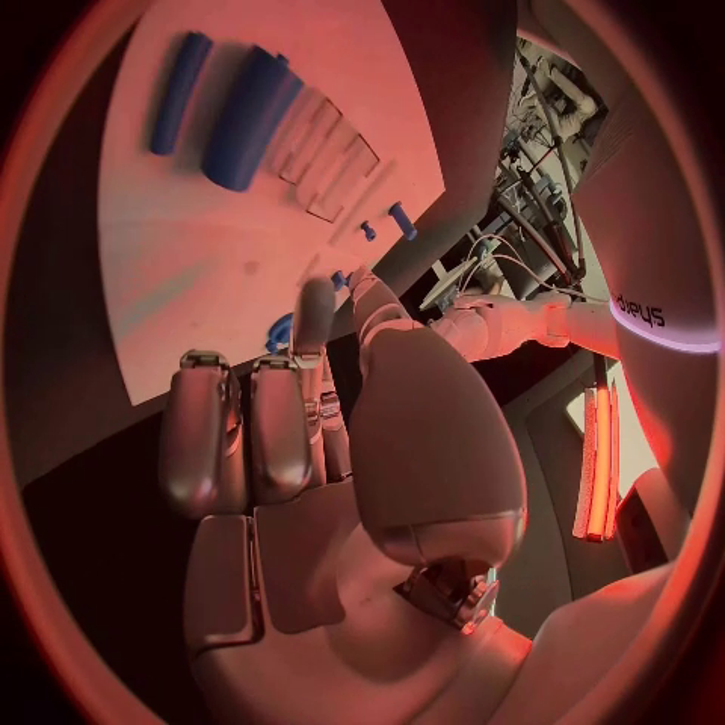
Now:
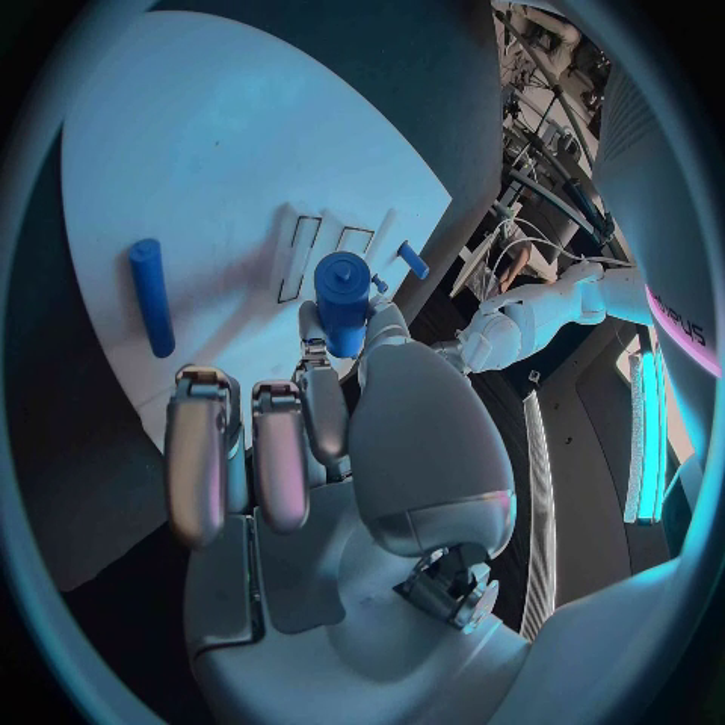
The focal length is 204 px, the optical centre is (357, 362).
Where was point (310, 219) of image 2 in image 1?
[333, 107]
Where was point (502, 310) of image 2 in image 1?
[473, 308]
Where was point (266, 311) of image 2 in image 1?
[262, 189]
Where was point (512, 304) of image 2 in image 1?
[483, 305]
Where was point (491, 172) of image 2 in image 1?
[482, 186]
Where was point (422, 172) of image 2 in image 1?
[426, 141]
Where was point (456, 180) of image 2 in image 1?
[452, 172]
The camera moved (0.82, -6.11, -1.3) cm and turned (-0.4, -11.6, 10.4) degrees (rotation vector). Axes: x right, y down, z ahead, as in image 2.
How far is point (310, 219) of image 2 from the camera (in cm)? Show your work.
Match in image 1: (333, 107)
Lens distortion: too large to triangulate
Depth ~ 10.6 cm
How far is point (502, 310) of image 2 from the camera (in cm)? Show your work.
Match in image 1: (473, 308)
Lens distortion: too large to triangulate
Depth ~ 33.4 cm
